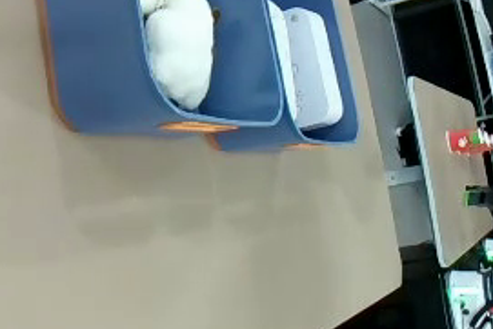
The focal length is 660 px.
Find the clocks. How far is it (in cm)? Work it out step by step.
Location: (308, 69)
Edge pixels: (308, 9), (320, 125)
Span in the image = √((320 − 308)² + (125 − 9)²) = 117 px
Real span ≈ 13.4 cm
Depth = focal length × real span ÷ span in the image = 660 × 13.4 ÷ 117 = 75.6 cm
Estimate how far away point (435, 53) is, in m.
4.901
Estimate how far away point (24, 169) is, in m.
0.431
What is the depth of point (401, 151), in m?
2.707
